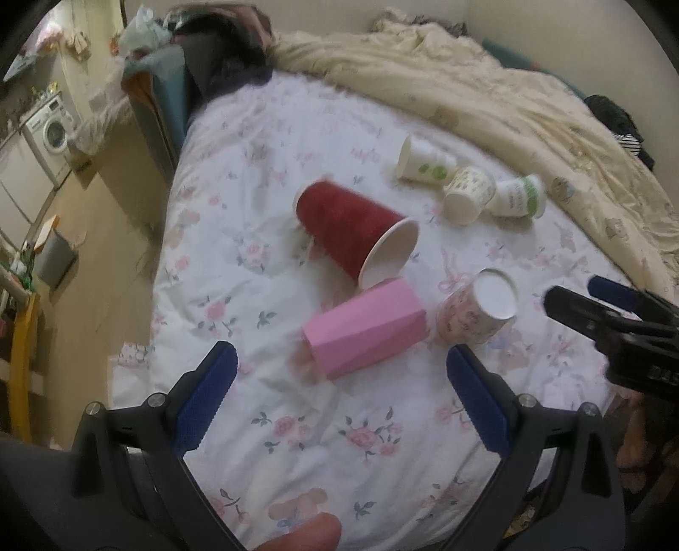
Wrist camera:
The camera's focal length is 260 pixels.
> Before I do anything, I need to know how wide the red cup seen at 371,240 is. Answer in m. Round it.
0.07 m
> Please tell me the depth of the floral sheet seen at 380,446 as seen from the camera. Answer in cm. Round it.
19 cm
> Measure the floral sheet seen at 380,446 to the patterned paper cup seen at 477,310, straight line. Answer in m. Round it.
0.14 m
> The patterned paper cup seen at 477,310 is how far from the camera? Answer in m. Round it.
0.20 m
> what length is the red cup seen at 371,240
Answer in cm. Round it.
14 cm
